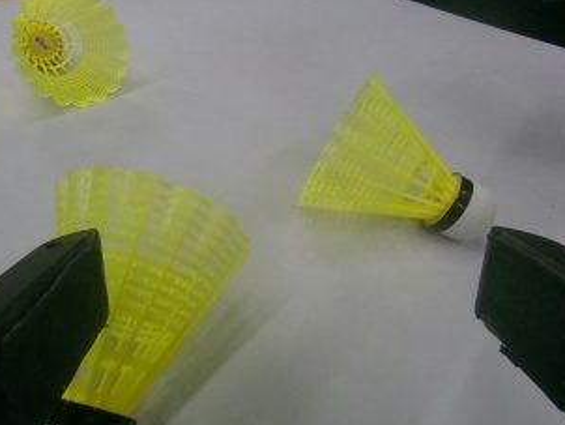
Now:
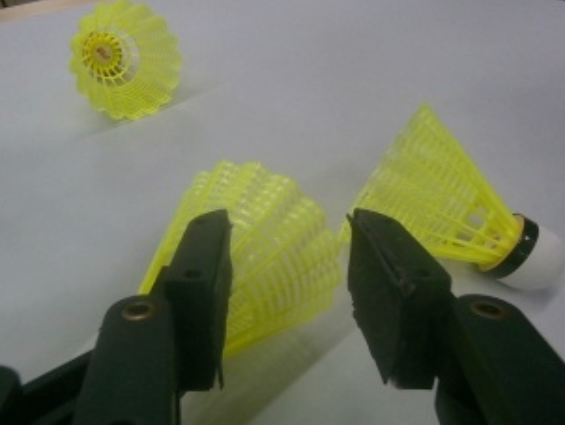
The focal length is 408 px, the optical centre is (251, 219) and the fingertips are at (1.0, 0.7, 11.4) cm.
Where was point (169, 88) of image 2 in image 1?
[116, 78]
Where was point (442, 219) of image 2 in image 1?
[395, 176]
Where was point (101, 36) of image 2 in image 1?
[41, 24]
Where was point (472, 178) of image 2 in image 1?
[418, 139]
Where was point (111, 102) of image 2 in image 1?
[55, 90]
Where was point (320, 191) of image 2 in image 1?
[274, 170]
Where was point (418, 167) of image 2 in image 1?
[373, 126]
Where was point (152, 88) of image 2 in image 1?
[98, 78]
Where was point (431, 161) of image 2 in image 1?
[383, 122]
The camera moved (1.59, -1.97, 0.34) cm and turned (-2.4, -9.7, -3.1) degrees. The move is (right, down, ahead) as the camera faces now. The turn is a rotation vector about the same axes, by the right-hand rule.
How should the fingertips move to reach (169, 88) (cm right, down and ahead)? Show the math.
Match in image 1: (116, 78)
Lens distortion: small
With the camera's turn undone = (116, 78) rotated by (2.4, 9.7, 3.1) degrees = (196, 59)
Shift in y = 59 − 88 = -29 px
Pixels from centre = 59 − 219 = -160 px
Depth = (focal length × move down − pixels from centre × move ahead) / shift = (408 × (-1.97) − (-160) × 0.34) / (-29) = (-803.76 − (-54.4)) / (-29) = -749.36 / (-29) = 25.8 cm
Right of the camera = (x − centre x) × depth / focal length = (169 − 251) × 25.8 / 408 = -5.2 cm
Down from the camera = (y − centre y) × depth / focal length = (88 − 219) × 25.8 / 408 = -8.3 cm
From the fingertips = (right, down, depth) − fingertips = (-5.2, -8.3, 25.8) − (1.0, 0.7, 11.4) = (-6.2, -9.0, 14.4) cm
Would closing now pinch that exact spot? no
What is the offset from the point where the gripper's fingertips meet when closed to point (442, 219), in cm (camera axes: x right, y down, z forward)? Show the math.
Match in image 1: (395, 176)
Lens distortion: small
With the camera's turn undone = (395, 176) rotated by (2.4, 9.7, 3.1) degrees = (482, 165)
Shift in y = 165 − 219 = -54 px
Pixels from centre = 165 − 219 = -54 px
Depth = (focal length × move down − pixels from centre × move ahead) / shift = (408 × (-1.97) − (-54) × 0.34) / (-54) = (-803.76 − (-18.36)) / (-54) = -785.4 / (-54) = 14.5 cm
Right of the camera = (x − centre x) × depth / focal length = (442 − 251) × 14.5 / 408 = 6.8 cm
Down from the camera = (y − centre y) × depth / focal length = (219 − 219) × 14.5 / 408 = 0.0 cm
From the fingertips = (right, down, depth) − fingertips = (6.8, 0.0, 14.5) − (1.0, 0.7, 11.4) = (5.8, -0.7, 3.1) cm
Would closing now pinch that exact spot? no
